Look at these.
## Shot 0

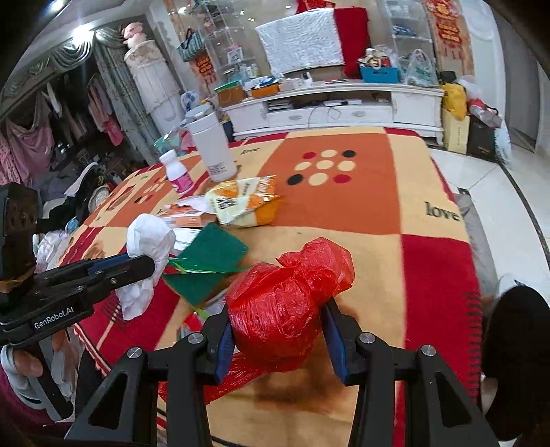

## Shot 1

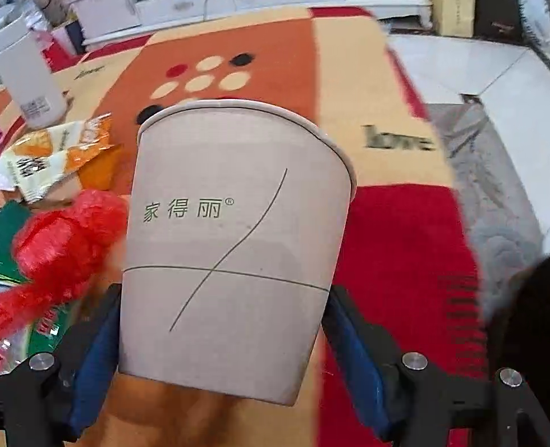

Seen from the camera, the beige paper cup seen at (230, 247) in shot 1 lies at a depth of 0.087 meters.
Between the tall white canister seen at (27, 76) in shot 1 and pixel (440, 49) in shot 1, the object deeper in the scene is pixel (440, 49) in shot 1.
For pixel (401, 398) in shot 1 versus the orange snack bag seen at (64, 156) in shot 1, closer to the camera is pixel (401, 398) in shot 1.
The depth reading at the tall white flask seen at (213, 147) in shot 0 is 0.389 meters.
